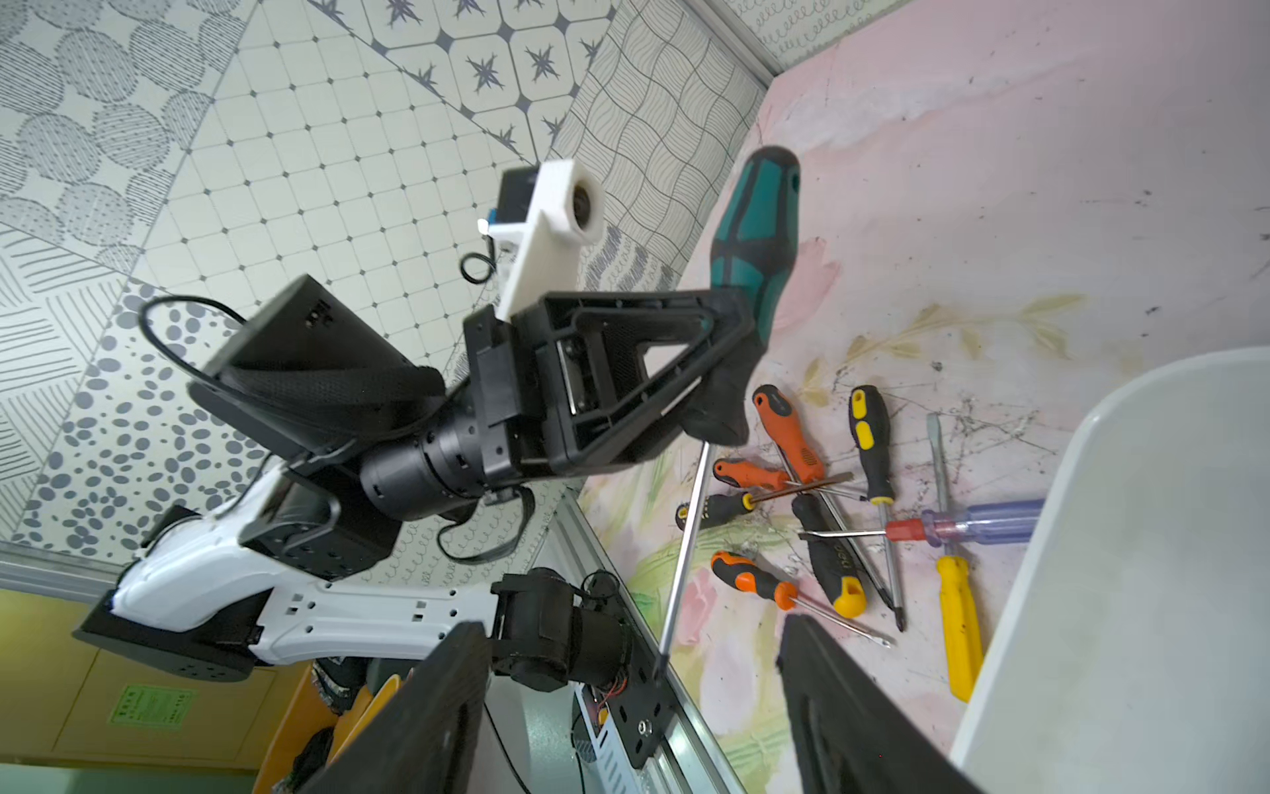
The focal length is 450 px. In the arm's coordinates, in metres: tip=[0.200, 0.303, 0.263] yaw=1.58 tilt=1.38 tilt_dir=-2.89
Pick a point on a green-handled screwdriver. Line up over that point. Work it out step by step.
Green-handled screwdriver: at (756, 235)
Spot straight below the gripper: (1066, 772)
Error right in the picture ≈ 0.049 m, after correcting for the viewing angle (in raw pixels, the point is left of the landing spot)
Error up in the picture ≈ 0.123 m
Picture right, in the arm's axes = (cos(yaw), sin(yaw)) = (cos(1.58), sin(1.58)) = (-0.009, 1.000)
Picture up, in the arm's axes = (-sin(yaw), cos(yaw)) = (-1.000, -0.009)
Move = error right * picture right + error up * picture up = 0.049 * (-0.009, 1.000) + 0.123 * (-1.000, -0.009) = (-0.123, 0.048) m
New position = tip + move = (0.200, 0.303) + (-0.123, 0.048) = (0.077, 0.351) m
Distance to move = sqrt((-0.123)^2 + 0.048^2) = 0.132 m
Lined up before moving (within 0.02 m)? 0.132 >= 0.02, so no
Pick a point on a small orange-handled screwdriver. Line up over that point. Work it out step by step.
Small orange-handled screwdriver: at (734, 569)
Spot straight below the gripper: (1066, 772)
Error right in the picture ≈ -0.153 m
Error up in the picture ≈ 0.139 m
Picture right, in the arm's axes = (cos(yaw), sin(yaw)) = (cos(1.58), sin(1.58)) = (-0.009, 1.000)
Picture up, in the arm's axes = (-sin(yaw), cos(yaw)) = (-1.000, -0.009)
Move = error right * picture right + error up * picture up = -0.153 * (-0.009, 1.000) + 0.139 * (-1.000, -0.009) = (-0.138, -0.154) m
New position = tip + move = (0.200, 0.303) + (-0.138, -0.154) = (0.062, 0.149) m
Distance to move = sqrt((-0.138)^2 + (-0.154)^2) = 0.207 m
Lined up before moving (within 0.02 m)? 0.207 >= 0.02, so no
